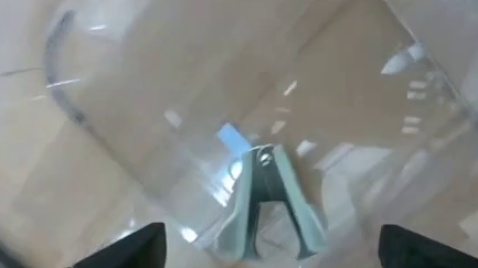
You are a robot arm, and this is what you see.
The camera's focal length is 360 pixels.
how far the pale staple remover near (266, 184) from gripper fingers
The gap is 7.5 centimeters.

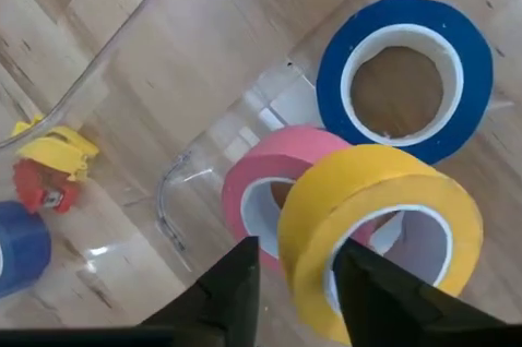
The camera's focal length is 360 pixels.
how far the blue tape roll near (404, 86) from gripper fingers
The gap is 8.8 centimeters.

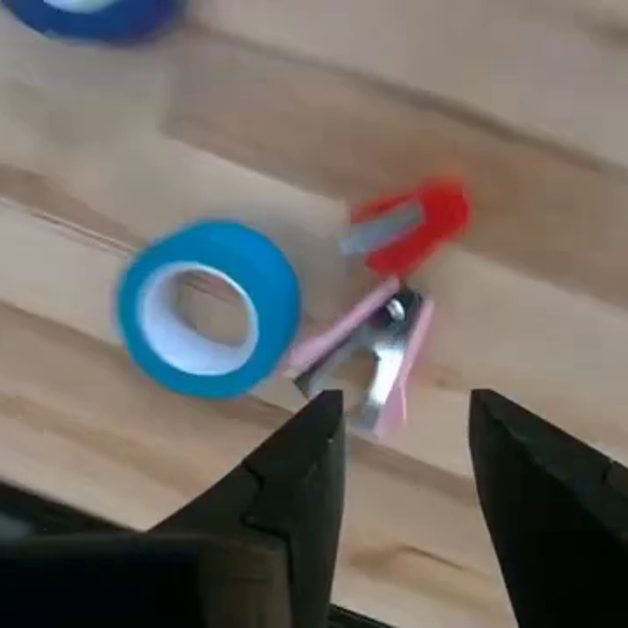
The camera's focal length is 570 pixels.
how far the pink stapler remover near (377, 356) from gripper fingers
The gap is 10.2 centimeters.

